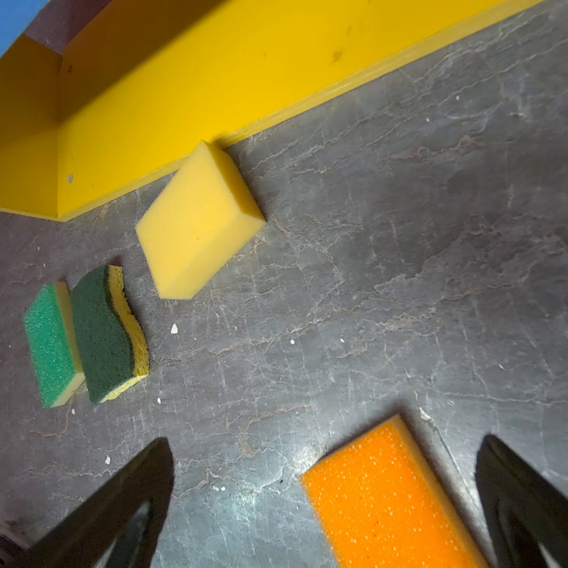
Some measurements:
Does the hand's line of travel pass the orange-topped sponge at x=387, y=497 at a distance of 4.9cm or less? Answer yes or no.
No.
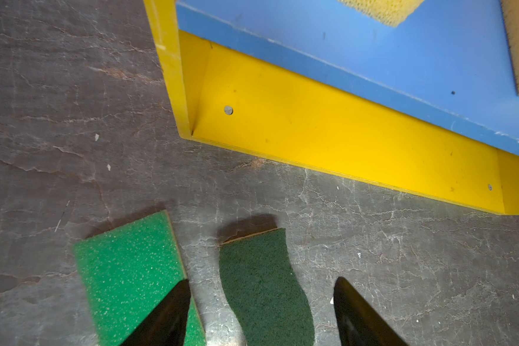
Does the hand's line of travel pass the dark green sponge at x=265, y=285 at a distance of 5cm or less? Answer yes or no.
No.
